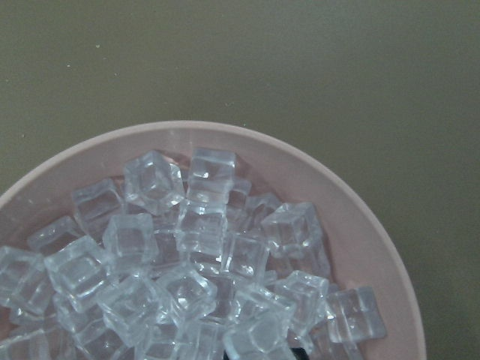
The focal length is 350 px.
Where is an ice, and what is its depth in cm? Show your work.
Position in the image: (154, 185)
Opposite edges: (138, 156), (166, 211)
Size in pixels = √((166 − 138)² + (211 − 156)²) = 62 px
Actual size ≈ 3.1 cm
Distance = focal length × actual size ÷ size in pixels = 350 × 3.1 ÷ 62 = 17.5 cm
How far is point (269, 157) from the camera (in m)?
0.172
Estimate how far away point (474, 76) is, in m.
0.284
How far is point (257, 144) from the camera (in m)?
0.164
